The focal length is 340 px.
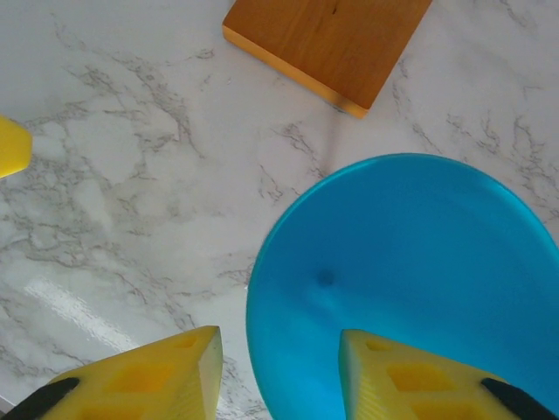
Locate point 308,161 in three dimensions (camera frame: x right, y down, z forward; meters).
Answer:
(0.022, -0.038, 0.254)

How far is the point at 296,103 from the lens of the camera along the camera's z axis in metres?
0.257

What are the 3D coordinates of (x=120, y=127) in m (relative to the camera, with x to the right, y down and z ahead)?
(-0.115, -0.062, 0.247)

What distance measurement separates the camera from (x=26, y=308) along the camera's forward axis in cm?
23.3

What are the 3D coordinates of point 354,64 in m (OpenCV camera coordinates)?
(0.053, -0.105, 0.242)

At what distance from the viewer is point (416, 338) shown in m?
0.103

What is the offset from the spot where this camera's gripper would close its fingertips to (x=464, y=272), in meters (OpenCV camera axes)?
(0.053, -0.019, 0.006)

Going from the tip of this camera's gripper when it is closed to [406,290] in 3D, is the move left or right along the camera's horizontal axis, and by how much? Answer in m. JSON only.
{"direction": "right", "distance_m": 0.038}

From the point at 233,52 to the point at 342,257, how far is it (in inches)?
8.47

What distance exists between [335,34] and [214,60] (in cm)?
9.1

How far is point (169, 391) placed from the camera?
61 mm

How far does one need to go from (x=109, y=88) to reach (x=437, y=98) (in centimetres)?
24.7

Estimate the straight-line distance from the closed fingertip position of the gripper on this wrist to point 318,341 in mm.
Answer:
11

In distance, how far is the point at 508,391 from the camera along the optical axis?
61 mm

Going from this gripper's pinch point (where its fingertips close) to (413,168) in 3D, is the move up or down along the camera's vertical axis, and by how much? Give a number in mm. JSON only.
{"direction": "up", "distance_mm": 47}

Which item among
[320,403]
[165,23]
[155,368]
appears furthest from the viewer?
[165,23]

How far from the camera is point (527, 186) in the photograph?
26.3 cm

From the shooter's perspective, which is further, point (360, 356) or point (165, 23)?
point (165, 23)

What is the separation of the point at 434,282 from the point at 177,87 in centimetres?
22.4

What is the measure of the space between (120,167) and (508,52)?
0.313 metres

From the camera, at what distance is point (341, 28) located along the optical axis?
0.799 feet

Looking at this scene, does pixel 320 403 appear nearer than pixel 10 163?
Yes

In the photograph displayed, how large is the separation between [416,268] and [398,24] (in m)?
0.214

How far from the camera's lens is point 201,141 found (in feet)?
0.821

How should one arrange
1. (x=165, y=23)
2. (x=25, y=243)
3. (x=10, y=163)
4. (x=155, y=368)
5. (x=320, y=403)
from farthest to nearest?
(x=165, y=23), (x=25, y=243), (x=10, y=163), (x=320, y=403), (x=155, y=368)

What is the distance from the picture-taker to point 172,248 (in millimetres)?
242

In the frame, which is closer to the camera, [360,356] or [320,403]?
[360,356]
